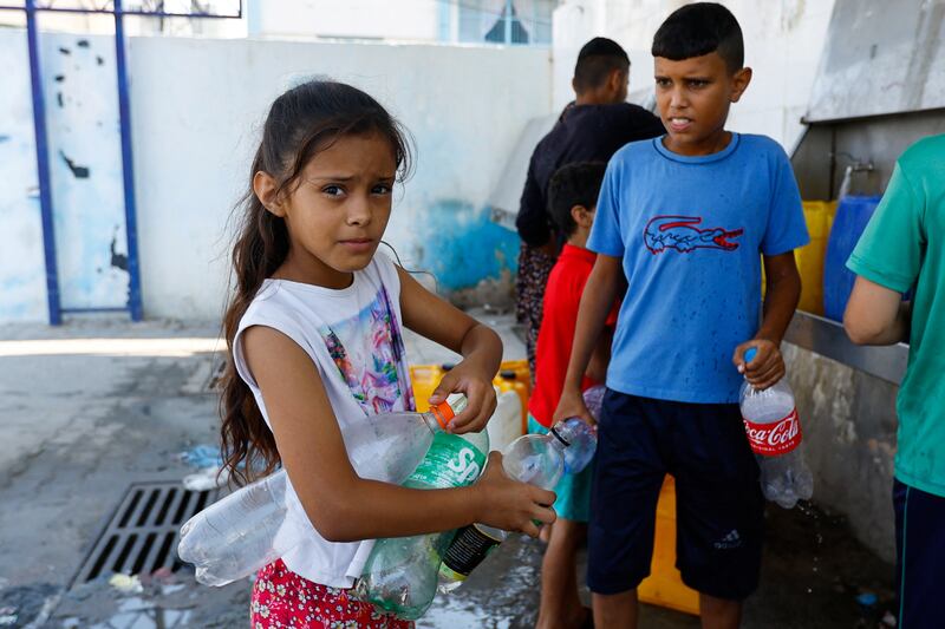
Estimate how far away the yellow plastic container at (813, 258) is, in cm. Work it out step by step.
Opposite edges: (820, 200), (806, 312)
Actual size ≈ 35.6 cm
Apparent size = sqrt((820 - 806)^2 + (312 - 200)^2) = 113 px
Focal length ≈ 820 px
Depth = focal length * actual size / apparent size = 820 * 35.6 / 113 = 258.3 cm
